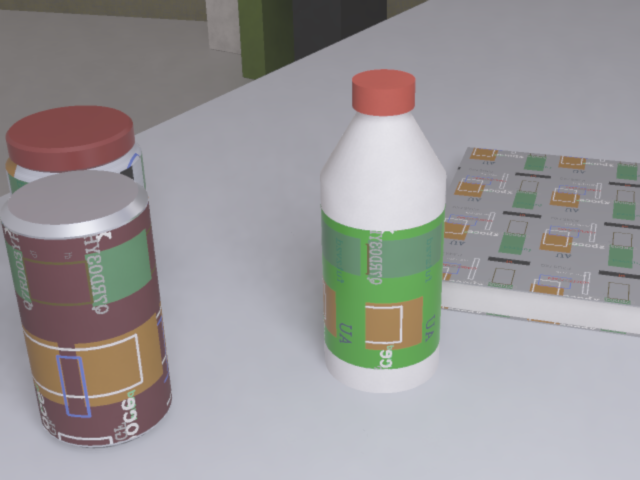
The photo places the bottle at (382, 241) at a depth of 0.456 metres.
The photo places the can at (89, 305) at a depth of 0.423 metres.
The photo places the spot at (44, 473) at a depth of 0.450 metres.
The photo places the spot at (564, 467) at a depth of 0.445 metres.
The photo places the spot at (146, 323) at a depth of 0.447 metres.
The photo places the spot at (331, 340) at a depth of 0.502 metres.
